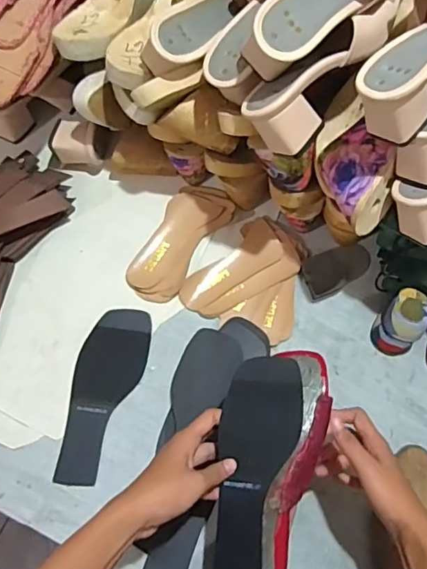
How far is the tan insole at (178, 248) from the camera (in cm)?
71.0
